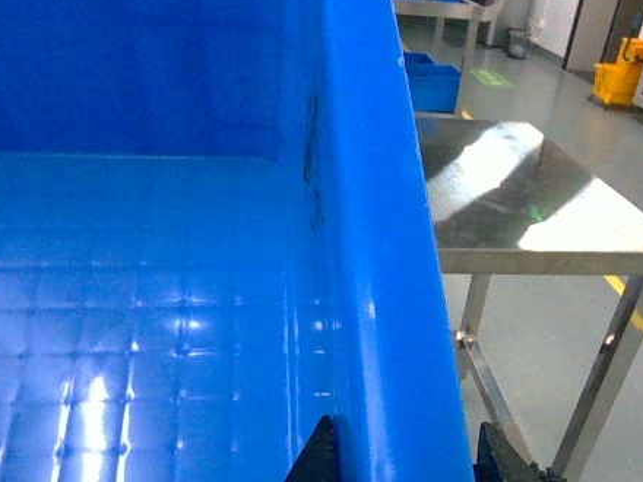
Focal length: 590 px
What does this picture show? A large blue plastic container fills most of the view close to the camera, with a shiny metal table behind it and part of a dark gripper at the bottom edge.
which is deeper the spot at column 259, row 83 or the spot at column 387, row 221 The more distant is the spot at column 259, row 83.
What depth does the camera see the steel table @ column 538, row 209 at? Roughly 89.2 cm from the viewpoint.
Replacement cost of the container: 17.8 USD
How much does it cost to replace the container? 17.8 USD
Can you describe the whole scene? A big, glossy blue plastic container takes up the left and middle of the view, with dark gripper parts at the bottom edge. Behind it on the right is a metal table with a reflective top standing on a grey floor with yellow lines. Farther back there are a blue bin and a yellow object, both a little blurry.
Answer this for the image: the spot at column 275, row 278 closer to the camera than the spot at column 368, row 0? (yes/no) No
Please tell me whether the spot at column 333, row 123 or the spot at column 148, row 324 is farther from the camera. The spot at column 148, row 324 is deeper.
